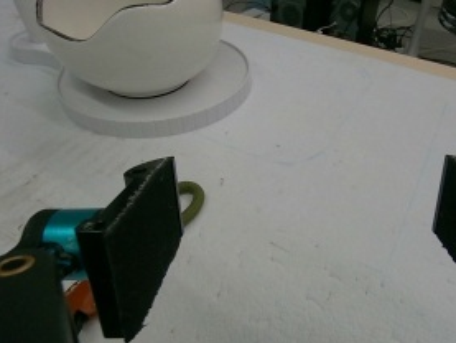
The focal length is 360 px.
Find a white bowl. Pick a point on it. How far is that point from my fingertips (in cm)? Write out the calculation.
Where the fingertips would meet: at (307, 218), depth ≈ 11.2 cm
White bowl: at (135, 45), depth ≈ 23.4 cm
Ahead = object depth - fingertip depth = 23.4 - 11.2 = 12.2 cm
Right of the fingertips ≈ -10.3 cm
Down from the fingertips ≈ -10.6 cm
Straight-line distance = sqrt(ahead^2 + right^2 + down^2) = sqrt(12.2^2 + (-10.3)^2 + (-10.6)^2) = 19.2 cm
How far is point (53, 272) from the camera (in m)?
0.063
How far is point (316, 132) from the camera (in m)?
0.286
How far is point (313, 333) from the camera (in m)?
0.173
